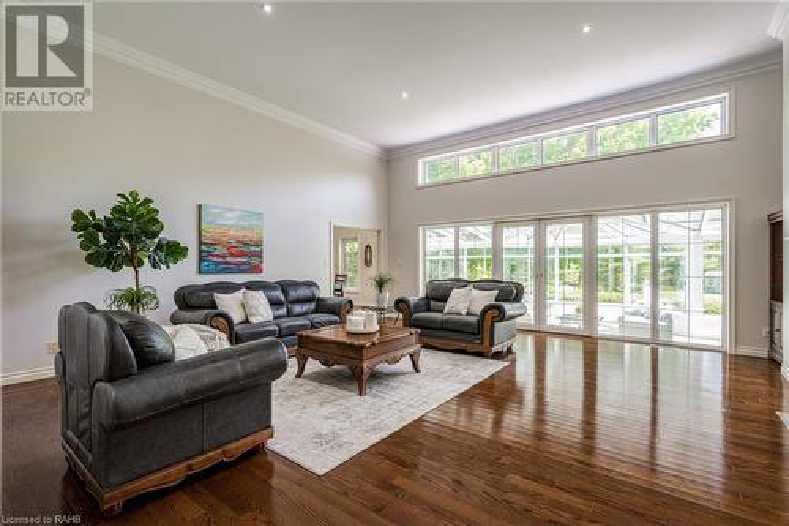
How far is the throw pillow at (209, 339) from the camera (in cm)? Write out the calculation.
Endpoints: (187, 325), (230, 345)
Physical size ≈ 34.3 cm
Size in the image = √((230 − 187)² + (345 − 325)²) = 47 px
Focal length ≈ 370 px
Depth = focal length × physical size ÷ size in the image = 370 × 34.3 ÷ 47 = 270.0 cm
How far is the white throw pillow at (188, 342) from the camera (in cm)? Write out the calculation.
Endpoints: (163, 326), (208, 352)
Physical size ≈ 32.4 cm
Size in the image = √((208 − 163)² + (352 − 326)²) = 52 px
Depth = focal length × physical size ÷ size in the image = 370 × 32.4 ÷ 52 = 230.5 cm
